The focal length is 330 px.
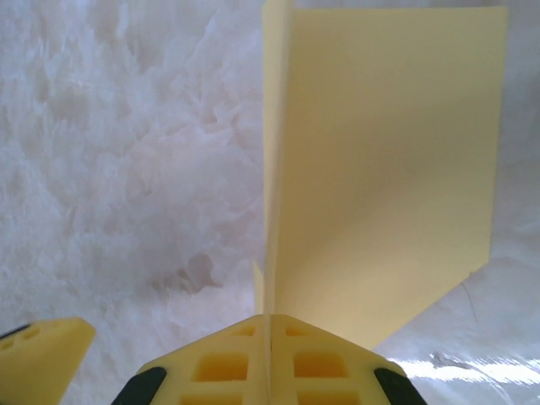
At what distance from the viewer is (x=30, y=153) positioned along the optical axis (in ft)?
1.215

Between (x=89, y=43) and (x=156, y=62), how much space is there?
3.75 inches

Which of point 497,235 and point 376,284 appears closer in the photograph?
point 497,235

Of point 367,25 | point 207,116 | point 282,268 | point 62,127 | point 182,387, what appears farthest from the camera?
point 62,127

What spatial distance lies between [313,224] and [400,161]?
0.181 feet

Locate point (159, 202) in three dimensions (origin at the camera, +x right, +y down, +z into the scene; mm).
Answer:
(-85, -2, 254)

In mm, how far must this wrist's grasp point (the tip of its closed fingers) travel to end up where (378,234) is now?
88

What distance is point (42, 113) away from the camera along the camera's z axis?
345mm

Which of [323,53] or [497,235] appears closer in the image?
[497,235]

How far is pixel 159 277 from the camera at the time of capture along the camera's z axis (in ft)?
0.865

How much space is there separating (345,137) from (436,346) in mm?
108

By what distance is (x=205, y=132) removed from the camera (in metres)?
0.220

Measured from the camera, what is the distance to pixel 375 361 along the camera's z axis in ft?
0.212

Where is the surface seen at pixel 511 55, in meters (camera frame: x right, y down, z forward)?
(0.094, -0.059, 0.128)

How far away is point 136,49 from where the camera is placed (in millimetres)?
251

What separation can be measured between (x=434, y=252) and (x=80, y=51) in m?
0.325

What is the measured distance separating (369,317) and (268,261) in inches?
2.56

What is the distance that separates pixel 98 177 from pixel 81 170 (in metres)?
0.030

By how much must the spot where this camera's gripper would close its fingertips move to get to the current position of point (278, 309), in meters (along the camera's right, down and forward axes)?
(0.004, 0.027, 0.106)

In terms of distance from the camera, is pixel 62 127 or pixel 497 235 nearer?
pixel 497 235

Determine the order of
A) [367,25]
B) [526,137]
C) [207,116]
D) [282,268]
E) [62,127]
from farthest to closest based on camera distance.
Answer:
1. [62,127]
2. [207,116]
3. [282,268]
4. [367,25]
5. [526,137]

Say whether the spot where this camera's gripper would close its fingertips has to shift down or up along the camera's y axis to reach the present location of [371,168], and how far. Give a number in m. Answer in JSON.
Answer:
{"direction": "up", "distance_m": 0.053}

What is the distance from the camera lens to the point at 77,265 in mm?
336

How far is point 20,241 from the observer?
41.3 centimetres

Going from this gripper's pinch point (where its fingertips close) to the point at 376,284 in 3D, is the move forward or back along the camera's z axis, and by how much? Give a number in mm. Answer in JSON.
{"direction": "forward", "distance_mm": 71}

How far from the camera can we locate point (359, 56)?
15.8 centimetres

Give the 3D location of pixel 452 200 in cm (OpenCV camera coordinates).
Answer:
(7.9, -0.2, 14.2)
